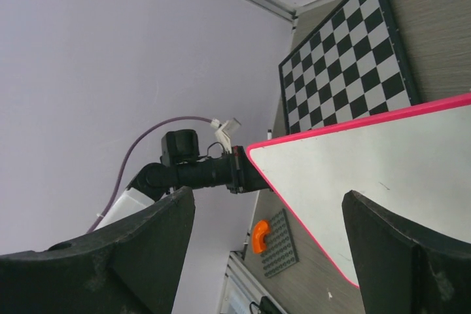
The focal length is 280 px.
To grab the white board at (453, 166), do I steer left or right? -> right
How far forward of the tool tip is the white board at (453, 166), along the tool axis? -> about 39 mm
